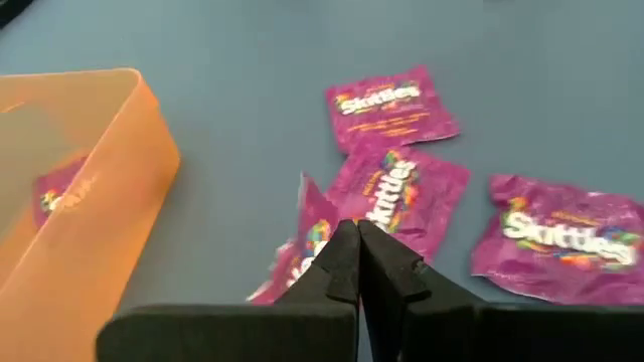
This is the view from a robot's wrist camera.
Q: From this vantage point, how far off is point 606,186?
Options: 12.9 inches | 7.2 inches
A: 7.2 inches
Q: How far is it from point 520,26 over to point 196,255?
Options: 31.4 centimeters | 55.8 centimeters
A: 31.4 centimeters
